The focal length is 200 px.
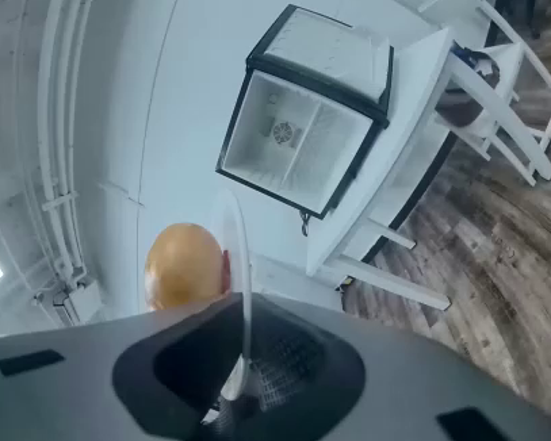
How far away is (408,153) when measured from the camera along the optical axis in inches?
19.84

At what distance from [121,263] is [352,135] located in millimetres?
2828

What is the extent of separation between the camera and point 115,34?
2.969ft

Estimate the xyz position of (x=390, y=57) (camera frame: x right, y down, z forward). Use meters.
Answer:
(0.420, -0.544, 0.538)

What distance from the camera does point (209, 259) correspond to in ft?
0.46

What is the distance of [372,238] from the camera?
148.2 centimetres

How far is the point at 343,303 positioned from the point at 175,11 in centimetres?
252.3

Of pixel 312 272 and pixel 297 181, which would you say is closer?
pixel 312 272

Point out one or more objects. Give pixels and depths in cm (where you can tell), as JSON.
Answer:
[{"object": "plate", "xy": [243, 259]}, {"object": "small glass-door fridge", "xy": [309, 126]}, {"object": "food", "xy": [184, 267], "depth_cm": 13.1}]

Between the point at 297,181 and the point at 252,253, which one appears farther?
the point at 252,253

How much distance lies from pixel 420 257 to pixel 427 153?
2.103ft

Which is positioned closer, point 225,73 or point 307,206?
point 307,206

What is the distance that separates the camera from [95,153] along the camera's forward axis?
146.3cm

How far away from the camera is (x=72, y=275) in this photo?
76.61 inches

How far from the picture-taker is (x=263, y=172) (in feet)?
2.76

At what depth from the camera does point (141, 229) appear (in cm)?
183.4

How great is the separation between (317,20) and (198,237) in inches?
34.40

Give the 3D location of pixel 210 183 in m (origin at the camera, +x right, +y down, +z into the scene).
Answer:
(-0.491, -0.277, 1.475)
